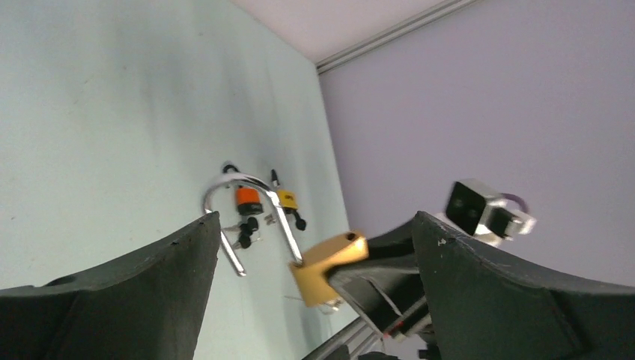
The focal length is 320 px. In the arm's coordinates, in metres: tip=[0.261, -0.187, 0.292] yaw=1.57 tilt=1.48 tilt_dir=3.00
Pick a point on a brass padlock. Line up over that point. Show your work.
Brass padlock: at (340, 250)
Going straight down, the gripper lands at: (42, 291)
Error right in the image ≈ 0.074 m
Error up in the image ≈ 0.011 m
Image right, in the arm's axes = (cos(yaw), sin(yaw)) = (cos(1.57), sin(1.57)) = (0.001, 1.000)
Image up, in the arm's axes = (-sin(yaw), cos(yaw)) = (-1.000, 0.001)
Move = error right × image right + error up × image up = 0.074 × (0.001, 1.000) + 0.011 × (-1.000, 0.001) = (-0.011, 0.074) m
New position = tip + move = (0.261, -0.187) + (-0.011, 0.074) = (0.250, -0.113) m
Distance to move = √((-0.011)² + 0.074²) = 0.075 m
Lined up already (within 0.02 m)? 0.075 ≥ 0.02, so no
